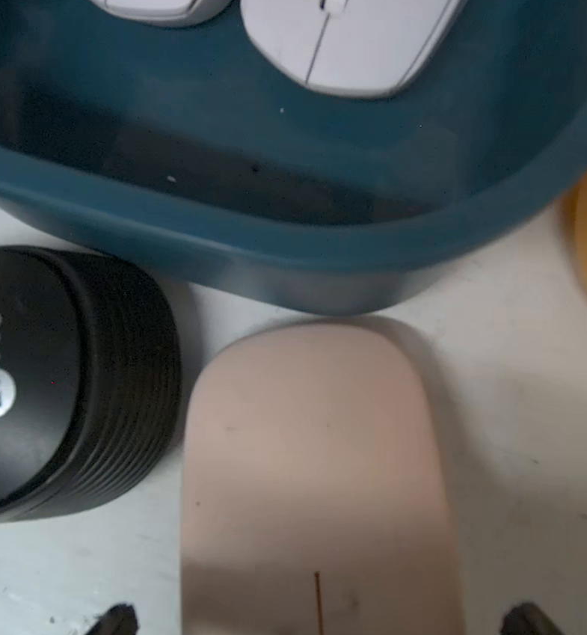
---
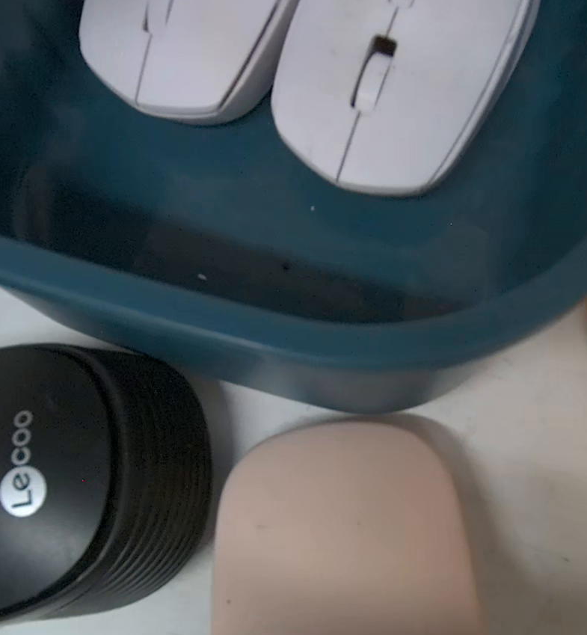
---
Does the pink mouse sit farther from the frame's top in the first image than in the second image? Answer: no
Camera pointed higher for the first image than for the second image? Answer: no
